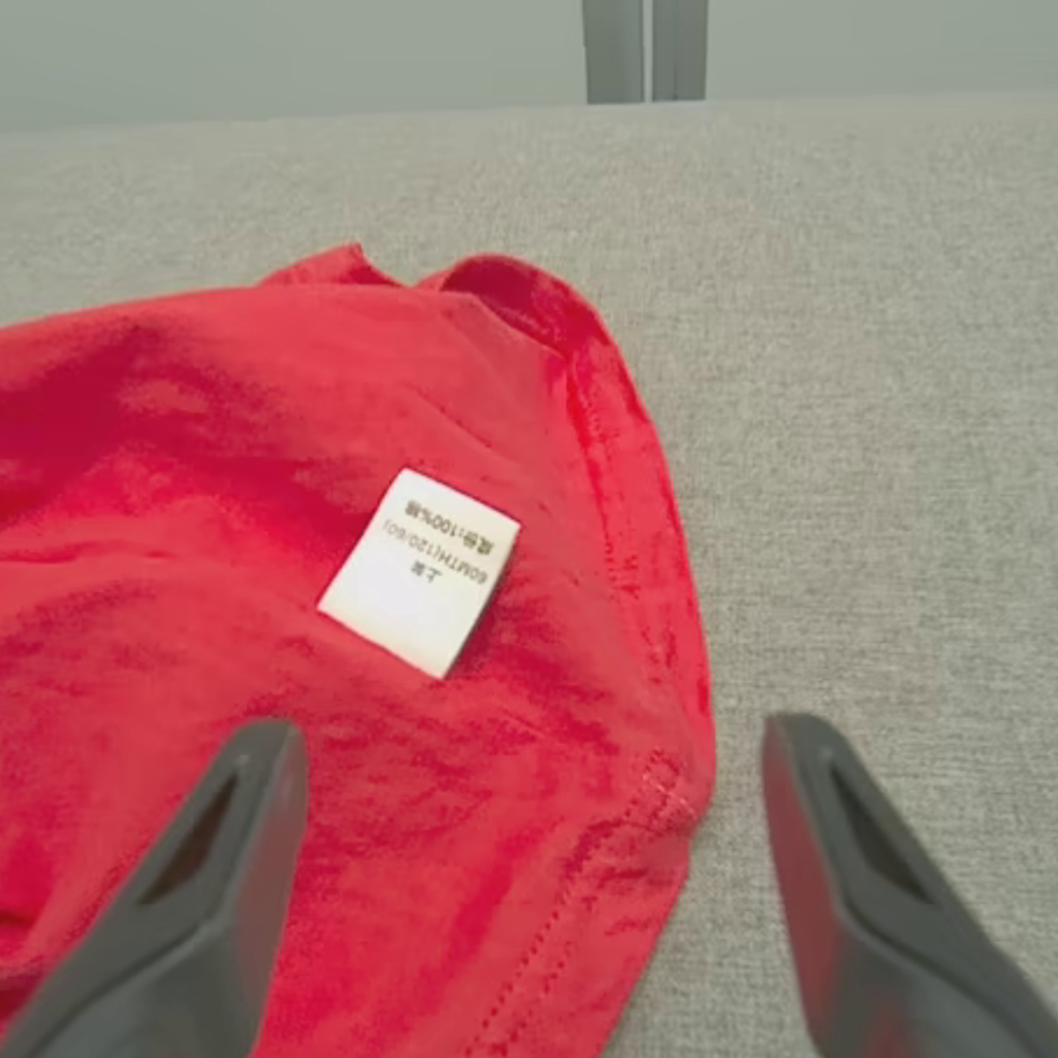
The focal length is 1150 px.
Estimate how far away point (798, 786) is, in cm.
9.7
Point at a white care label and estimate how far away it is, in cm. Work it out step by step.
Position in the image: (413, 583)
Edge pixels: (379, 644), (464, 496)
Size in the image = √((464 − 379)² + (644 − 496)²) = 171 px
Physical size ≈ 3.1 cm
Distance = focal length × physical size ÷ size in the image = 1150 × 3.1 ÷ 171 = 20.8 cm
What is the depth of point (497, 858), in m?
0.196
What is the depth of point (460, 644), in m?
0.207
